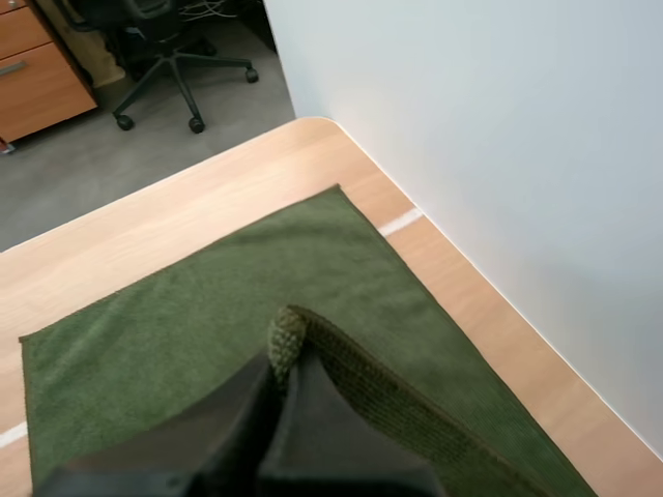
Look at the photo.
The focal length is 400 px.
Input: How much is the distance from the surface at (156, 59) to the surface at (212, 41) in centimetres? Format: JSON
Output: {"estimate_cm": 38.8}
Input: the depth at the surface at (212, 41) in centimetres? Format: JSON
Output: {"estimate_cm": 213.6}
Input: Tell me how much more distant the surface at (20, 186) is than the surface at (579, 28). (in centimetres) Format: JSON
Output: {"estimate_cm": 148.3}
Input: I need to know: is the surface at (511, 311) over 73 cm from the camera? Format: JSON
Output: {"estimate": false}
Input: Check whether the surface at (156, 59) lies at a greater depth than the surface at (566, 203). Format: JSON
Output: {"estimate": true}
